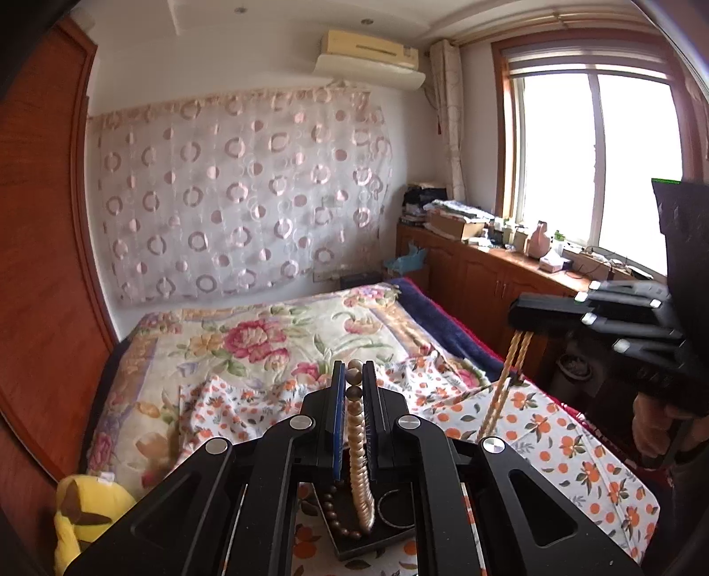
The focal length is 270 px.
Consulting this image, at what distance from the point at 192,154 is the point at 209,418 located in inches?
66.32

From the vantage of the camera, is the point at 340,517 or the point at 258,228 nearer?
the point at 340,517

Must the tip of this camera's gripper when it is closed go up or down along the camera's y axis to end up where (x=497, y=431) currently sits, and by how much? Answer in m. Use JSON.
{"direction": "down", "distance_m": 0.175}

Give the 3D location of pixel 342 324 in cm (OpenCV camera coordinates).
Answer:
(-5.1, 10.1, 117.8)

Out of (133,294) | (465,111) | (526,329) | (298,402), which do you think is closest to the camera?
(526,329)

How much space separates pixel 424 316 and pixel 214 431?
100.9cm

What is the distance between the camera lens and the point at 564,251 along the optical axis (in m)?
1.298

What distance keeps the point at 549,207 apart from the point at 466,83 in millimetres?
1221

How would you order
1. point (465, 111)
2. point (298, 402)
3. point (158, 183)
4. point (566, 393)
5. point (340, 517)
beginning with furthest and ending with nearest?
point (465, 111) > point (158, 183) > point (566, 393) > point (298, 402) > point (340, 517)

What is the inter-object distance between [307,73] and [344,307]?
175.4 centimetres

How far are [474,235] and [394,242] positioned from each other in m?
0.789

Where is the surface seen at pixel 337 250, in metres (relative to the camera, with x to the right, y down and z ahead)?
(-0.129, -0.409, 2.145)

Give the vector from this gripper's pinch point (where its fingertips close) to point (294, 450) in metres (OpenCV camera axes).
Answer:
(-0.017, 0.009, -0.061)

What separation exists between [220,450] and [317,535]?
28.4 cm

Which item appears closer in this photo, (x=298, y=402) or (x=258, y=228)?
(x=298, y=402)

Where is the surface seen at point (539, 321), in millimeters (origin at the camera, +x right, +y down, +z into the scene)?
(101, 11, 124)

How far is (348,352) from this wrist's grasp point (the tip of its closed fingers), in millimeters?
889

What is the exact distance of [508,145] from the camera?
152.1cm

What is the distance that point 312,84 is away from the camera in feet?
5.032

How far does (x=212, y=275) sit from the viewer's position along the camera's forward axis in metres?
1.823

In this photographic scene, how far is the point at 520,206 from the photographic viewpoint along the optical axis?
1703 millimetres

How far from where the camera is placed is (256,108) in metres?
1.459

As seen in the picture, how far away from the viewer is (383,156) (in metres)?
1.967

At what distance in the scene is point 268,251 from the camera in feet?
6.381

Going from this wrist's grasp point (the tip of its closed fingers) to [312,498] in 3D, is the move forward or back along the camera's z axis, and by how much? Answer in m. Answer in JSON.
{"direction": "forward", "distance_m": 0.146}

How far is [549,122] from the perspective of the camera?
1.221 metres

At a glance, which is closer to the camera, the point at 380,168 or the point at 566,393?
the point at 566,393
